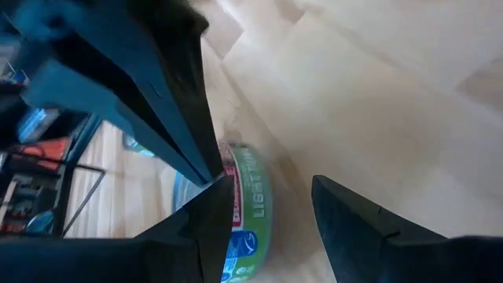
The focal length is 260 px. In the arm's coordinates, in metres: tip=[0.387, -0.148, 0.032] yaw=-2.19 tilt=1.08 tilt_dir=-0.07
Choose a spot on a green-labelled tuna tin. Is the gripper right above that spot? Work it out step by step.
Green-labelled tuna tin: pixel (252, 216)
Spot straight below the gripper: (327, 206)
Offset right in the image ≈ -0.028 m
Offset up in the image ≈ -0.005 m
Image right, in the arm's axes = (cos(yaw), sin(yaw)) = (cos(-2.19), sin(-2.19)) = (-0.580, -0.814)
Image up, in the arm's axes = (-sin(yaw), cos(yaw)) = (0.814, -0.580)
Move = offset right × image right + offset up × image up = -0.028 × (-0.580, -0.814) + (-0.005) × (0.814, -0.580) = (0.012, 0.026) m
New position = tip + move = (0.387, -0.148) + (0.012, 0.026) = (0.399, -0.122) m
Distance to move = √(0.012² + 0.026²) = 0.029 m
Lined up (within 0.02 m)? 0.029 ≥ 0.02, so no
